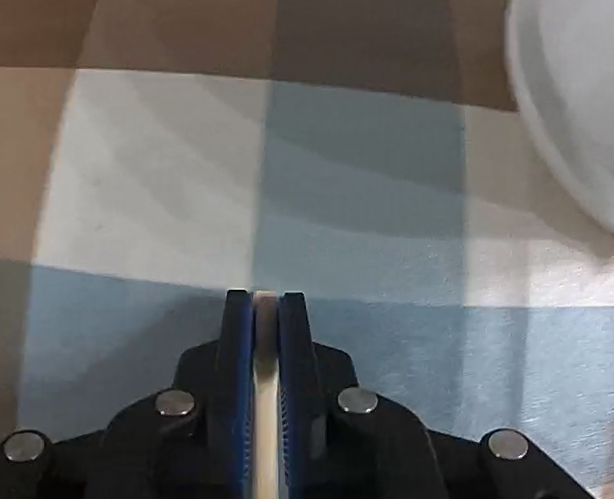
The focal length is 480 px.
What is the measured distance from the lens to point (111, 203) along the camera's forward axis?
0.127 m

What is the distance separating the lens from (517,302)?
0.136m

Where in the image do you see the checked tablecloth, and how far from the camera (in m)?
(146, 31), 0.137 m

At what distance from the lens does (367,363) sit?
12.9cm

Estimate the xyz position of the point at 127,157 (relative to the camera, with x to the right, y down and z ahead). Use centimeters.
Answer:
(-5.1, -2.6, 13.0)

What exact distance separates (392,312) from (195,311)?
5.3 centimetres

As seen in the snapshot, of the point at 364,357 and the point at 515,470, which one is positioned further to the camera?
the point at 364,357

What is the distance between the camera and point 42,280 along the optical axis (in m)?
0.122

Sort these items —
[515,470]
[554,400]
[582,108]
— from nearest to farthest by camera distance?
[515,470]
[582,108]
[554,400]

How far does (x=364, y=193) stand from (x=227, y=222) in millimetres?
39

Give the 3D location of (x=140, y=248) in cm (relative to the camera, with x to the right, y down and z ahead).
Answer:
(-4.5, 0.0, 12.7)

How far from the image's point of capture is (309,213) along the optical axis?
133 mm

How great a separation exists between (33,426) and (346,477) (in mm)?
94

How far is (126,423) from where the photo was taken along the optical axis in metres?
0.072

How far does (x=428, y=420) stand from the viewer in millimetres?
128

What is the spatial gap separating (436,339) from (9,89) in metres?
0.153

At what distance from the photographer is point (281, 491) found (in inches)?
4.72

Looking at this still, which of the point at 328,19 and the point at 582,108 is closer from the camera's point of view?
the point at 582,108
